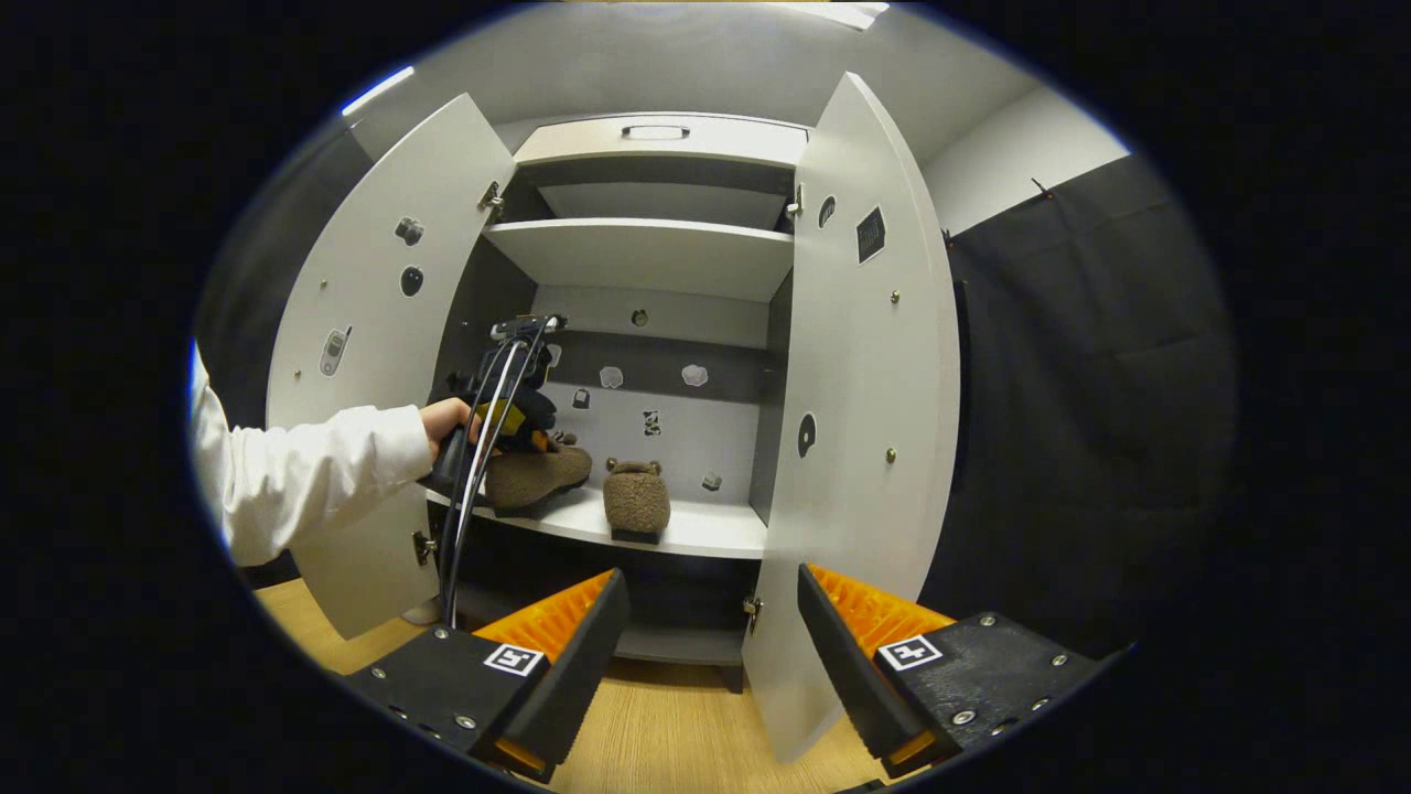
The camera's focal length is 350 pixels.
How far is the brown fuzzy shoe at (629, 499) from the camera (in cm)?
37.7
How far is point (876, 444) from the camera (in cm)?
17.9
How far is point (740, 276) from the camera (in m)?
0.588
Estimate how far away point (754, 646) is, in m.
0.316
